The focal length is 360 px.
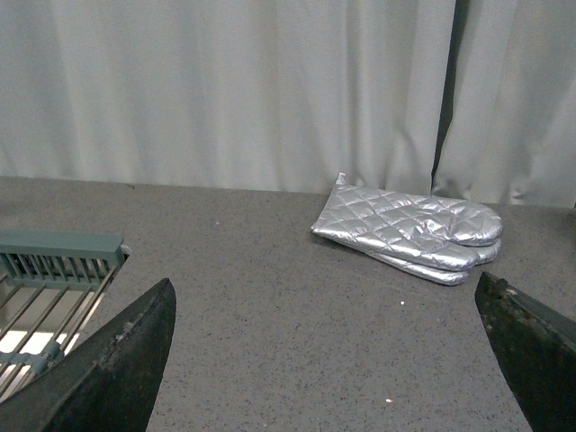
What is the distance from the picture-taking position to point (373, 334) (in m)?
0.404

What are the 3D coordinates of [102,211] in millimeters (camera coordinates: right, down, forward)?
(-310, -18, 596)

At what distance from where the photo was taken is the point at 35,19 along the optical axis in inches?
21.18

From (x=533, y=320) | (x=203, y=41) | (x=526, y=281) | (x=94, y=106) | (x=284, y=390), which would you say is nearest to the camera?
(x=533, y=320)

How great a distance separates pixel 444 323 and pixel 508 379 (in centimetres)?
36.8

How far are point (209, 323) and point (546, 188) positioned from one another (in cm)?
62.3

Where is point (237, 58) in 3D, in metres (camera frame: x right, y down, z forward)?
(-0.078, -0.250, 0.549)

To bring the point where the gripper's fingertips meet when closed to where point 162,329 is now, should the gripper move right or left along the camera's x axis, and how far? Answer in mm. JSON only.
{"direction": "left", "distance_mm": 41}

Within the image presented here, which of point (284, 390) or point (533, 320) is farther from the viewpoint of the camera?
point (284, 390)

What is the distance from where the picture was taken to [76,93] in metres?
0.596

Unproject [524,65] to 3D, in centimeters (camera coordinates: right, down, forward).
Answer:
(35.3, -23.4, 53.2)

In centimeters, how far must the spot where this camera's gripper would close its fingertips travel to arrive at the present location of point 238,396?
28.4

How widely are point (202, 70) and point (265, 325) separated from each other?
0.402 metres

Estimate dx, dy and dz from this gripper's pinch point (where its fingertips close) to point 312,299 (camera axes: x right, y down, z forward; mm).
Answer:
(21, 78, 344)

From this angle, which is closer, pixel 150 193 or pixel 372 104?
pixel 372 104

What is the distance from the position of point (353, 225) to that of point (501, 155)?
312 millimetres

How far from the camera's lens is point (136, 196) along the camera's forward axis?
63.8 centimetres

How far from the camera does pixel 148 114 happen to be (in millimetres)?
608

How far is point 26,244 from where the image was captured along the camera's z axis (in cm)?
49.1

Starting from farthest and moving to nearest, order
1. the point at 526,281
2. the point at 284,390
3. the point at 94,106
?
1. the point at 94,106
2. the point at 526,281
3. the point at 284,390

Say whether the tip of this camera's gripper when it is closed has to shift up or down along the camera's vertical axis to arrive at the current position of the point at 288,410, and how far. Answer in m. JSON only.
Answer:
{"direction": "down", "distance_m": 0.155}

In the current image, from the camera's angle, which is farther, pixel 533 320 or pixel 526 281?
pixel 526 281

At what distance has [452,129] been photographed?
0.576m

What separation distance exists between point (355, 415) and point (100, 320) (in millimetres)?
301

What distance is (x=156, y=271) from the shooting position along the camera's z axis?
0.483 metres

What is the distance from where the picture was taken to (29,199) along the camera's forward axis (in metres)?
0.618

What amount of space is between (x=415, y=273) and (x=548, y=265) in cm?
21.2
